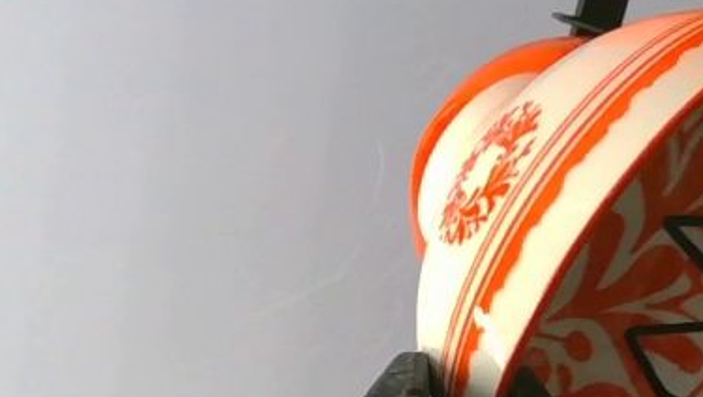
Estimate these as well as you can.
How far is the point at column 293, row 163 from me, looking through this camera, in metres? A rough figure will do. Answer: Estimated at 0.73 metres.
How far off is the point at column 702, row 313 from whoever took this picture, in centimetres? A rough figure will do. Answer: 19 centimetres.
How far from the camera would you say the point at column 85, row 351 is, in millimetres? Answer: Depth: 713 millimetres.
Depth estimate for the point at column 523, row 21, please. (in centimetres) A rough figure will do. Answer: Around 75 centimetres.
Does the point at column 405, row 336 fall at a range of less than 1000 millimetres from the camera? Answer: Yes
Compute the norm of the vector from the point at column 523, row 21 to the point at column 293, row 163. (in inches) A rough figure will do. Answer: ~10 inches
